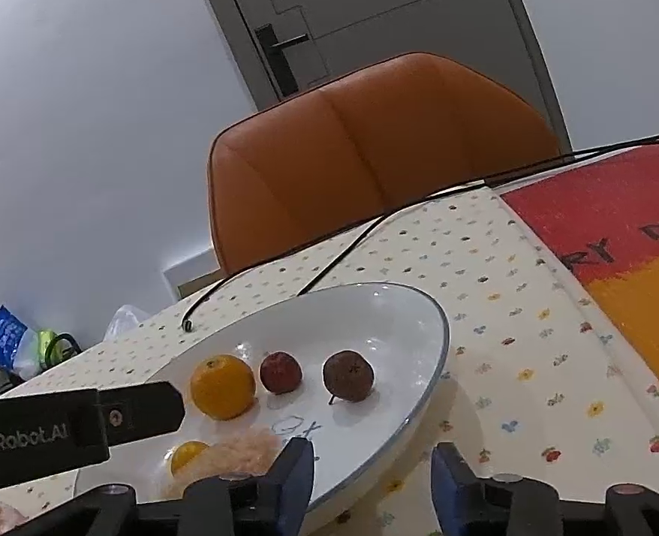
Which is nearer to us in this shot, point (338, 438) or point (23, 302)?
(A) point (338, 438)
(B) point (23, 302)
(A)
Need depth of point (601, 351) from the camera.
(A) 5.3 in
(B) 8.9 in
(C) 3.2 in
(B)
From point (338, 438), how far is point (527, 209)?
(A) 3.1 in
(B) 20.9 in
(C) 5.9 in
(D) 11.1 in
(D)
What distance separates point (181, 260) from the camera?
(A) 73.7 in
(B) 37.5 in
(A)
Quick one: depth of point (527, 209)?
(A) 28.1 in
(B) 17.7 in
(B)
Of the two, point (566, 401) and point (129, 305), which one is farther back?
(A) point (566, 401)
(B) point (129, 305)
(B)
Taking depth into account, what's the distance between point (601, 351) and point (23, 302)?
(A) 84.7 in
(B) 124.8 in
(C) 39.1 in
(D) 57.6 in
(A)
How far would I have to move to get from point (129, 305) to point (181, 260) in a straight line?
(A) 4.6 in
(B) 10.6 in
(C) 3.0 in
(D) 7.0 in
(B)
